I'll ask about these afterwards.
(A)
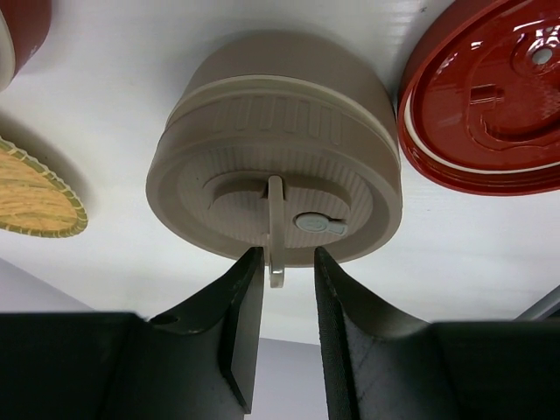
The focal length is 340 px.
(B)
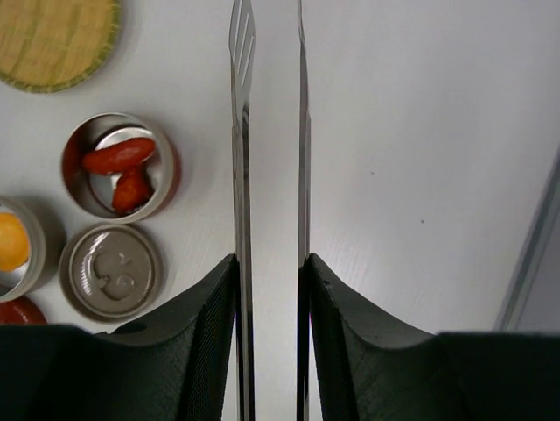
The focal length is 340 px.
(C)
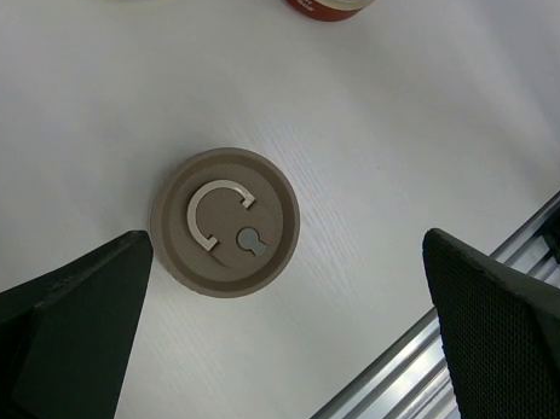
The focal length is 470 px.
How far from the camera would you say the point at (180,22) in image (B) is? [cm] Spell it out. Thirty-nine centimetres.
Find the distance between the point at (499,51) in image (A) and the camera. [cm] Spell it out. Thirteen centimetres.
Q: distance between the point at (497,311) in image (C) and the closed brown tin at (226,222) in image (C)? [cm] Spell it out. Twenty-eight centimetres.
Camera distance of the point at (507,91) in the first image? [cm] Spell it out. Fifteen centimetres.
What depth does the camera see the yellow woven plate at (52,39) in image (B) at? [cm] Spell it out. Thirty-nine centimetres.
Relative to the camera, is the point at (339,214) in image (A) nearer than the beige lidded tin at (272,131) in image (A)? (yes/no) No.
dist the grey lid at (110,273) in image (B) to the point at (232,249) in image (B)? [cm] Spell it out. Fifteen centimetres.
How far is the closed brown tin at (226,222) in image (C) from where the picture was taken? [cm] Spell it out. Thirty-six centimetres.
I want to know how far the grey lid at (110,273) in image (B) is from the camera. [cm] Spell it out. Forty centimetres.
